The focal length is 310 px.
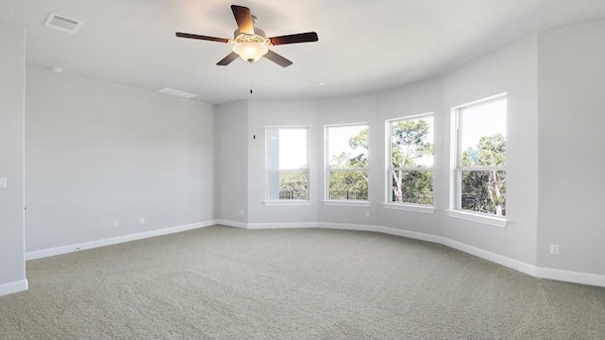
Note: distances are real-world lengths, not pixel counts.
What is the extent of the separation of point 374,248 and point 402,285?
1486 mm

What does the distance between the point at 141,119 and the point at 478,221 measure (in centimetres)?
573

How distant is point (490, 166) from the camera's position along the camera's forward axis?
4236 millimetres

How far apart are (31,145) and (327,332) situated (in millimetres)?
4660

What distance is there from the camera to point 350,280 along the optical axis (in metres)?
3.41

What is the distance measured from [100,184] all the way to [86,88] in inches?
60.4

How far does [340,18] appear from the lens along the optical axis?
9.89ft

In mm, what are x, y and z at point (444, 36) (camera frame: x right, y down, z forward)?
(1602, -1508, 3464)

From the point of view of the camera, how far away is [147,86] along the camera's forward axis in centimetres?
535

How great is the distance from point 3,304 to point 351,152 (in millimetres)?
5324

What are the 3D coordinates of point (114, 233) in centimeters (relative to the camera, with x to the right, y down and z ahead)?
(-315, 106, 512)

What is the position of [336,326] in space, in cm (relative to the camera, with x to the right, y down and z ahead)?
(27, 122, 240)

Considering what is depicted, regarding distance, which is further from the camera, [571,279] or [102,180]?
[102,180]

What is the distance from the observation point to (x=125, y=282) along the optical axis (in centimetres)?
333

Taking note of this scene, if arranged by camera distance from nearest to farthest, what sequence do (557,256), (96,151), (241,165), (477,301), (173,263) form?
(477,301) < (557,256) < (173,263) < (96,151) < (241,165)

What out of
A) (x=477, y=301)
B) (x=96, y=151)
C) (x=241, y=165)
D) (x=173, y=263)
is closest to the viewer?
(x=477, y=301)

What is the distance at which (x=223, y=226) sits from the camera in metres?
6.58

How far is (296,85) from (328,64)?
117 centimetres

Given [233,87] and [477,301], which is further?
[233,87]

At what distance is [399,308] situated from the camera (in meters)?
2.70

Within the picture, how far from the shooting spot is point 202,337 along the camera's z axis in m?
2.24

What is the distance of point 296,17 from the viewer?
296 centimetres

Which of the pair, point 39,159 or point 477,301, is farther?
point 39,159
